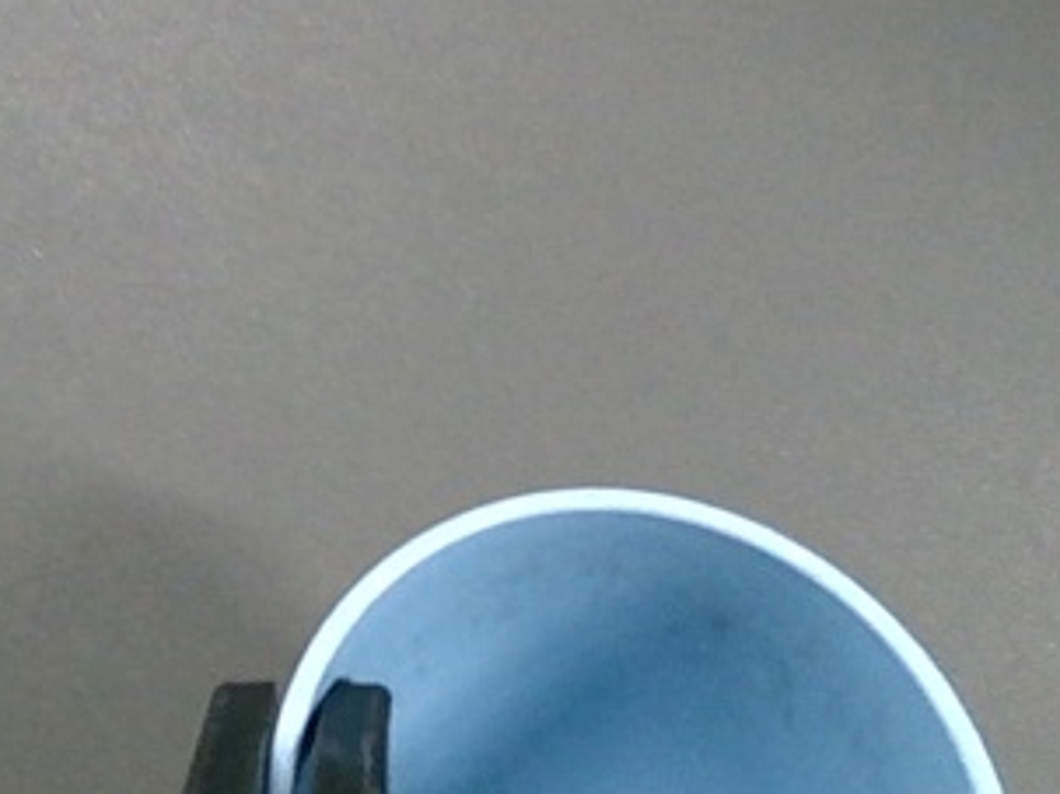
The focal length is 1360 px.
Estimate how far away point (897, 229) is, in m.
0.296
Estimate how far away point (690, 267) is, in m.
0.294
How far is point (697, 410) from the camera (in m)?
0.289
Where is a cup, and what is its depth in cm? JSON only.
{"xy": [631, 673], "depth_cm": 18.5}
